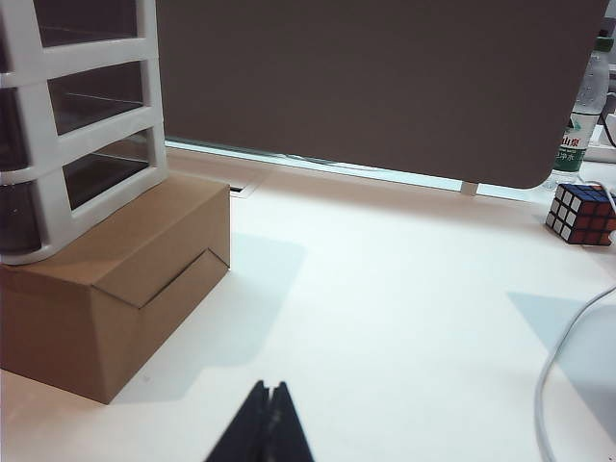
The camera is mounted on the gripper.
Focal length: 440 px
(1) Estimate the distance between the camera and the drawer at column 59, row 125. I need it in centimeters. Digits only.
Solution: 26
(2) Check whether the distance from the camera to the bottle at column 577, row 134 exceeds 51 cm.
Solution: yes
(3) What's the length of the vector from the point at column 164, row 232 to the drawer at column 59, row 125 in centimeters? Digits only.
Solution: 9
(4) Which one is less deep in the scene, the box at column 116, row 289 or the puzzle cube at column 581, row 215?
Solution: box
